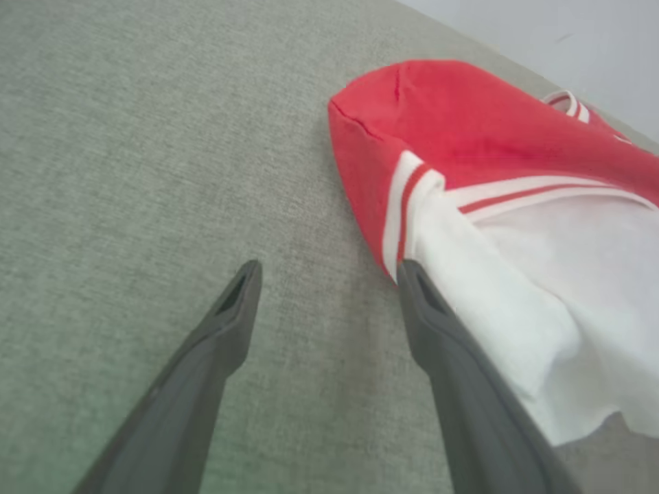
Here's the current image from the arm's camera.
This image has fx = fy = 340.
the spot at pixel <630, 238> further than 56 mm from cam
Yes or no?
Yes
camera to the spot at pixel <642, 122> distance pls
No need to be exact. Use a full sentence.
In camera coordinates, the spot at pixel <642, 122> has a depth of 490 mm.
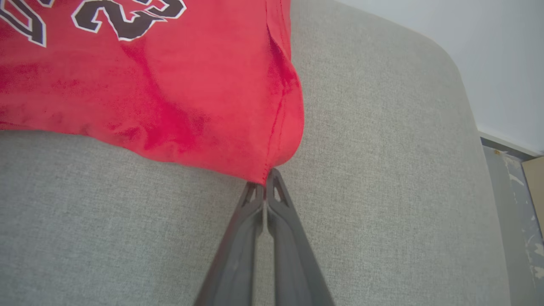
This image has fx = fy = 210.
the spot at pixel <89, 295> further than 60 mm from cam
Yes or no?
Yes
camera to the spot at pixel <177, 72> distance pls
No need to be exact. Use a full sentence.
In camera coordinates, the spot at pixel <177, 72> has a depth of 165 mm.
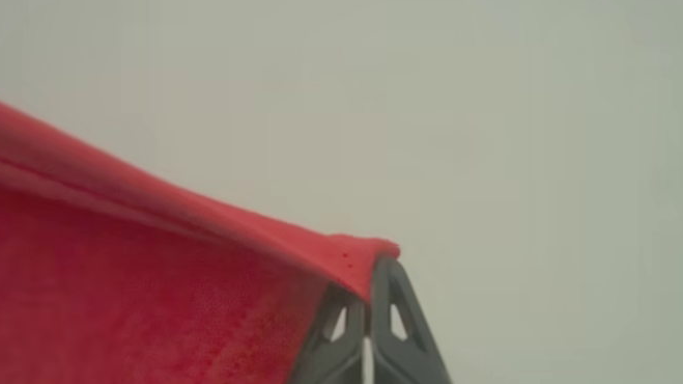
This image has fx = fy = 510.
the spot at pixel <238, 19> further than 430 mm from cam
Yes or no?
No
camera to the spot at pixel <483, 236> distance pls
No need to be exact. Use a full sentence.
In camera coordinates, the spot at pixel <483, 236> has a depth of 278 mm.
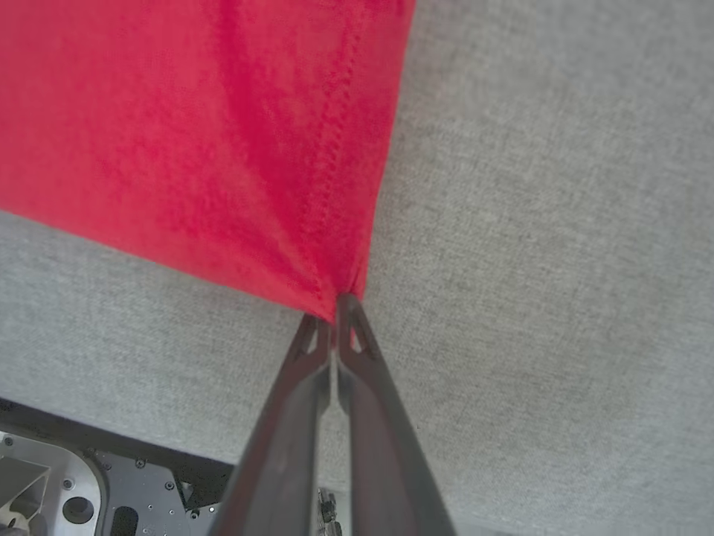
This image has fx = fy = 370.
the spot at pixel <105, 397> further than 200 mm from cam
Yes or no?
No
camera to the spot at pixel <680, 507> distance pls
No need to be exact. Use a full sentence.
In camera coordinates, the spot at pixel <680, 507> has a depth of 122 mm.
